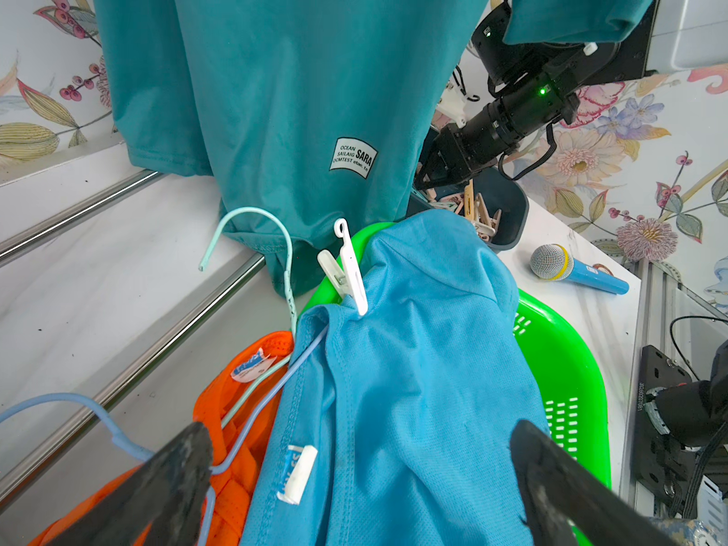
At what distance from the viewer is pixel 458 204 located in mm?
488

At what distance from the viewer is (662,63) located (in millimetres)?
264

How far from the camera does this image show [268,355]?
0.671 ft

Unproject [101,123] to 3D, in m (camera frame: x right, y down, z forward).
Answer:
(-0.351, -0.188, 0.402)

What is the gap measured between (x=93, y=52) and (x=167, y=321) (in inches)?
12.77

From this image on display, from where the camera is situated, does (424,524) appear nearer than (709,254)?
Yes

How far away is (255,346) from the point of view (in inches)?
7.73

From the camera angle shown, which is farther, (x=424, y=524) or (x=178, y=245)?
(x=178, y=245)

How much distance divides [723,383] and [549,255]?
0.21 m

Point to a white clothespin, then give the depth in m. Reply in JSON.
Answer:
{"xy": [348, 269], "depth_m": 0.234}

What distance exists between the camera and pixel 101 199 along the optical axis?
31.2 centimetres

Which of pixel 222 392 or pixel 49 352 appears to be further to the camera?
pixel 49 352

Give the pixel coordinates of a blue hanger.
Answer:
[52,397]

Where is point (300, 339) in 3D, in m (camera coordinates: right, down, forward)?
(-0.044, 0.043, 0.213)

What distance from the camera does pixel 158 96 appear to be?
30.8 centimetres

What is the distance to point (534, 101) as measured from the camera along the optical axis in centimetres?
32.6

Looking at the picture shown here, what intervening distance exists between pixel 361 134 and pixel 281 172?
0.278ft

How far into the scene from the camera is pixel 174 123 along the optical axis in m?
0.33

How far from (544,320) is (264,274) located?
300 millimetres
